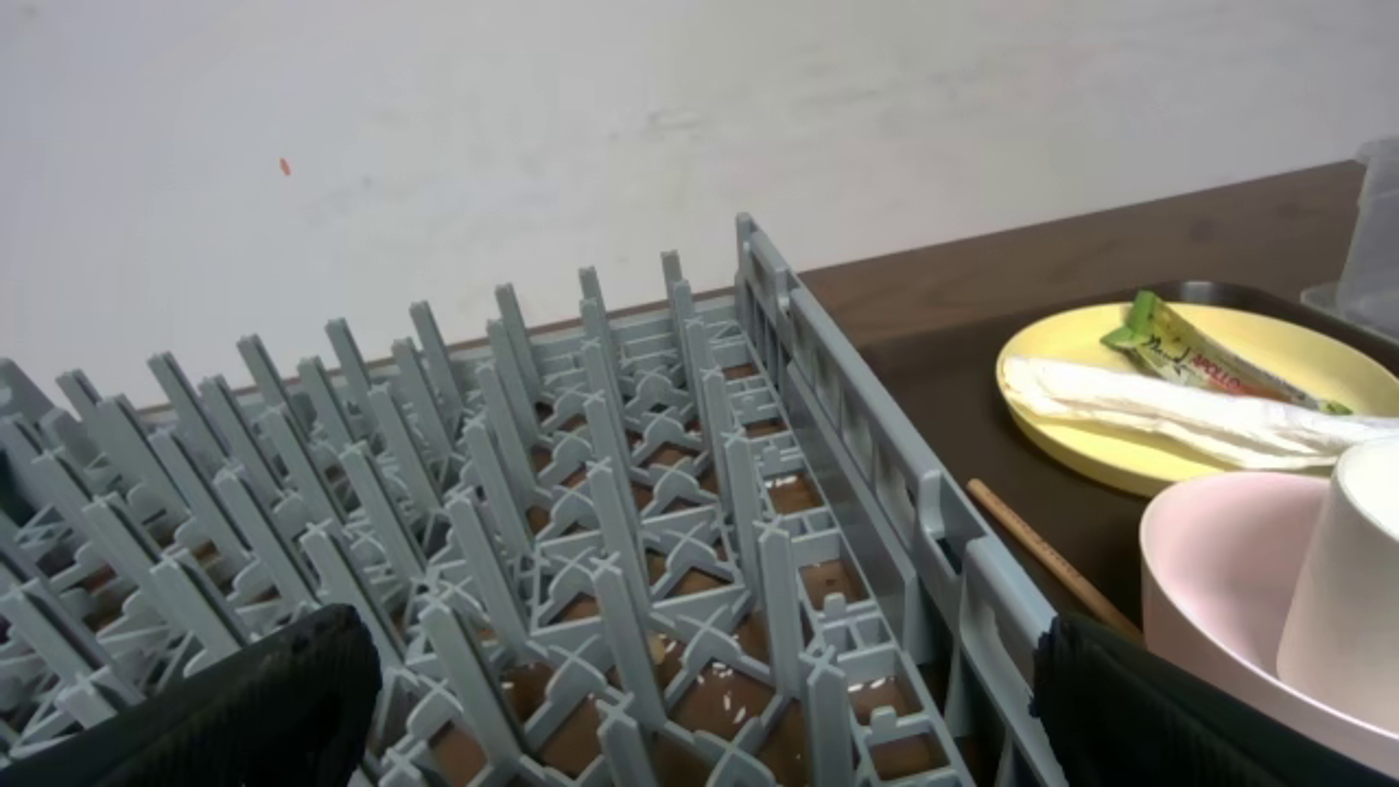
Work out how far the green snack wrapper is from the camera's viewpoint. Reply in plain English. About 42.8cm from the camera.
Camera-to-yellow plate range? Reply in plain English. 34.9cm, roughly.
